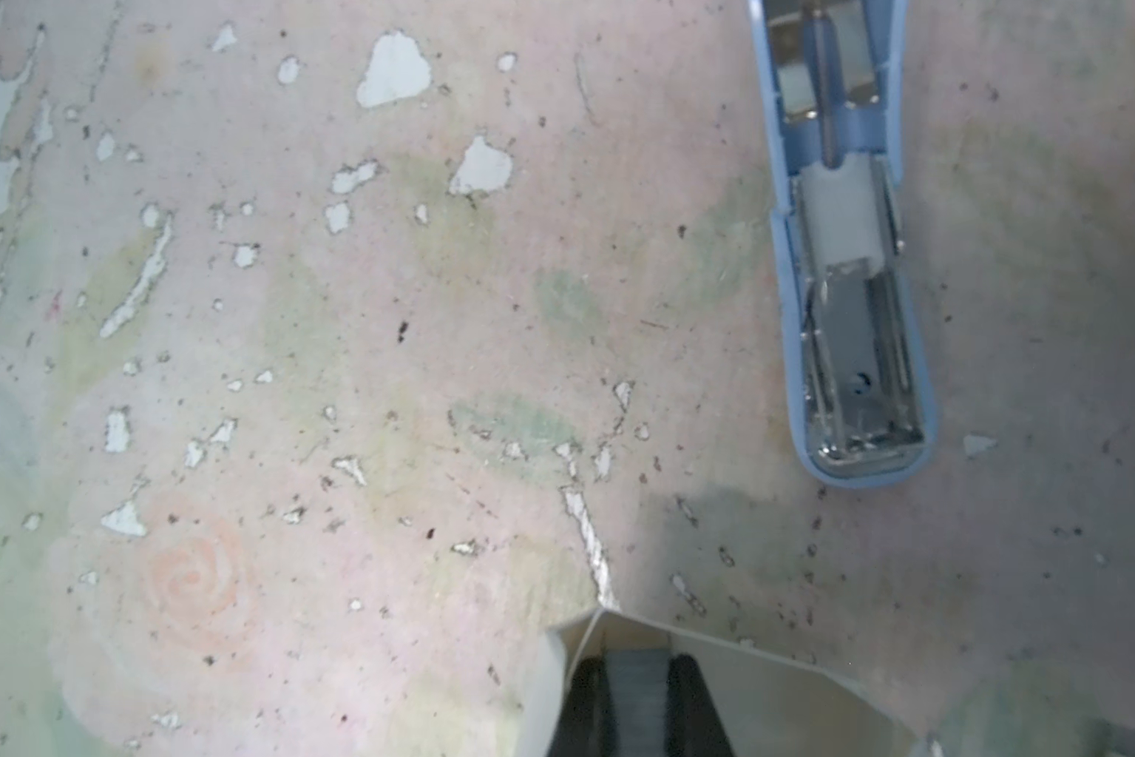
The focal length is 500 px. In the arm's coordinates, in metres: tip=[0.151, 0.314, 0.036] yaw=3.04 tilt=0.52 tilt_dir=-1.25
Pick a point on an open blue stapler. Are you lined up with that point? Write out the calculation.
Open blue stapler: pixel (851, 279)
Where the gripper would land: (626, 683)
Gap right in the image ≈ 0.042 m
Gap up in the image ≈ 0.072 m
Image right, in the arm's axes = (cos(yaw), sin(yaw)) = (cos(3.04), sin(3.04)) = (-0.995, 0.101)
Image up, in the arm's axes = (-sin(yaw), cos(yaw)) = (-0.101, -0.995)
Move = gap right * image right + gap up * image up = 0.042 * (-0.995, 0.101) + 0.072 * (-0.101, -0.995) = (-0.049, -0.067) m
Goal = tip + move = (0.151, 0.314) + (-0.049, -0.067) = (0.102, 0.247) m
Length of the move = sqrt((-0.049)^2 + (-0.067)^2) = 0.083 m
Lined up (within 0.02 m)? 0.083 >= 0.02, so no
